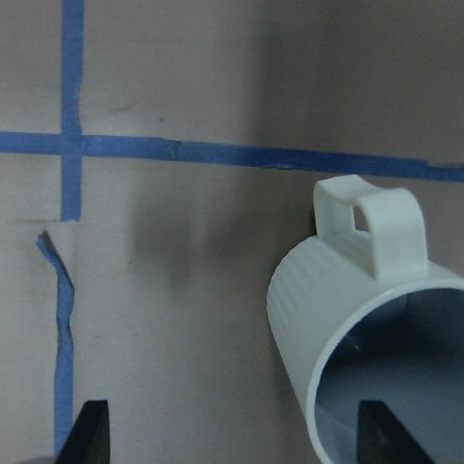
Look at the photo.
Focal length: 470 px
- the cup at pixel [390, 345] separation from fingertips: 13.2 cm
